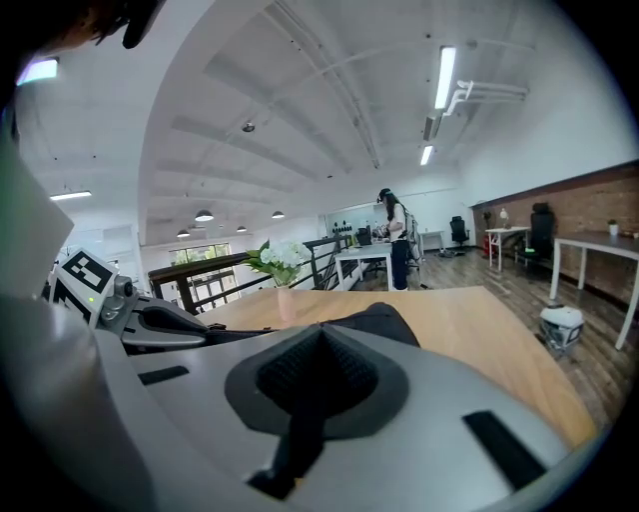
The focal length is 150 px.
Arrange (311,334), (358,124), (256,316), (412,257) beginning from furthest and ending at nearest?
(358,124)
(412,257)
(256,316)
(311,334)

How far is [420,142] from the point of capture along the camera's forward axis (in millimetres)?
3210

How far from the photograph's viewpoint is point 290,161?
4.148 metres

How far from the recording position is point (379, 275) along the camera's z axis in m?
3.250

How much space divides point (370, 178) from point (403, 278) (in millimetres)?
4479

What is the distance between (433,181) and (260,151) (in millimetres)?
5336

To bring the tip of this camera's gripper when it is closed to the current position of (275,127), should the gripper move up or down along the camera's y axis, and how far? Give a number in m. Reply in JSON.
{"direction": "up", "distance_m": 2.767}

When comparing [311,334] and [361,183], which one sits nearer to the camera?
[311,334]

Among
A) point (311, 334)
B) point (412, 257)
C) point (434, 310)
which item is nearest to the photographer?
point (311, 334)

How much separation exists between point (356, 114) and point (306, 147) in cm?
166.6

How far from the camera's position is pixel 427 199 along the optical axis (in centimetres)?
422.9

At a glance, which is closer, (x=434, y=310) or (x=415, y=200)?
(x=434, y=310)

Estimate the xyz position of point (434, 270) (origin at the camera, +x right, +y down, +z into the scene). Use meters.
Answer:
(2.434, 0.367, 2.765)

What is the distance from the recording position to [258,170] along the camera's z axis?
13.719 ft

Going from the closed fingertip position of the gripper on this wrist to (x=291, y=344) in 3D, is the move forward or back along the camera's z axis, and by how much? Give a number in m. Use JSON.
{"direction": "back", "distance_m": 0.031}

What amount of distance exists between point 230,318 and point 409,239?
2.240 metres

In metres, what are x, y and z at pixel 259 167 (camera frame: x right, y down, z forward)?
(-1.876, -2.607, 4.037)

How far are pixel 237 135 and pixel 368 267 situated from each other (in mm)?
4402

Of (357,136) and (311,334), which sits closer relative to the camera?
(311,334)

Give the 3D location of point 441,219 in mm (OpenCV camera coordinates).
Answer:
(3908, -1093, 4050)

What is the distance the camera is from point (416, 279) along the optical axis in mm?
2573

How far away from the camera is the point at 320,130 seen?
9.711ft

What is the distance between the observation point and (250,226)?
614.7cm

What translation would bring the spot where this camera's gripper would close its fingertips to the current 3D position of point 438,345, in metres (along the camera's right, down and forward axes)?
(0.261, 0.145, 0.139)

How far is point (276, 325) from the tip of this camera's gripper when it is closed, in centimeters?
44.6

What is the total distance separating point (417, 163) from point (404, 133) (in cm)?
165.3

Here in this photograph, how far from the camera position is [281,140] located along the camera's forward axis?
311.3 centimetres
